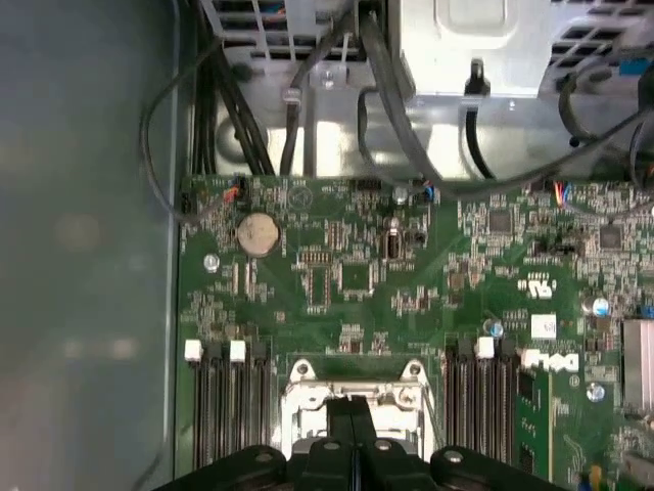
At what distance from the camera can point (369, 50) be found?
0.451 feet

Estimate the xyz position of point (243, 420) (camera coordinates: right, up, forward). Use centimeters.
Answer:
(-4.0, -8.4, 19.8)

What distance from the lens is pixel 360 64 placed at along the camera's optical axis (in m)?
0.215

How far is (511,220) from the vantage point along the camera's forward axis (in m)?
0.207

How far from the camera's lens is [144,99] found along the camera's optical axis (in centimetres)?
16.7

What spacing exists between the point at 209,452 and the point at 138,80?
0.170 meters

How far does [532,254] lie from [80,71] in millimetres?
207

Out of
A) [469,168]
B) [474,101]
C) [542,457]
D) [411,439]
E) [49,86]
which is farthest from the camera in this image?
[469,168]

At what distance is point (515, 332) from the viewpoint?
204mm

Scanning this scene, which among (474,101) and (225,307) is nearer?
(474,101)

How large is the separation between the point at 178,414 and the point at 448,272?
151 mm

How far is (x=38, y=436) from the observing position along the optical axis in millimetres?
105

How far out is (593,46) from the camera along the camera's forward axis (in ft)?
0.640

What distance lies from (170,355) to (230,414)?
4.1 centimetres

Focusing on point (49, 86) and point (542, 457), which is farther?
point (542, 457)

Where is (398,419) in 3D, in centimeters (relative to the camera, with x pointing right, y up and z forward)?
(3.5, -8.2, 19.5)

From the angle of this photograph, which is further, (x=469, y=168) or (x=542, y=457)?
(x=469, y=168)

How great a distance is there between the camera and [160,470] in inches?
7.34

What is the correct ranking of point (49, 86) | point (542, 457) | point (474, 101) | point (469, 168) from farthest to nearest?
point (469, 168) → point (542, 457) → point (474, 101) → point (49, 86)

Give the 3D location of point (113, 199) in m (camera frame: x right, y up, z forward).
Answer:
(-0.075, 0.018, 0.143)

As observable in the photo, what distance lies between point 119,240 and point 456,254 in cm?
15.4

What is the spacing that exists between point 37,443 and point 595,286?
23.9 centimetres

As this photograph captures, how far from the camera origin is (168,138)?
0.192m
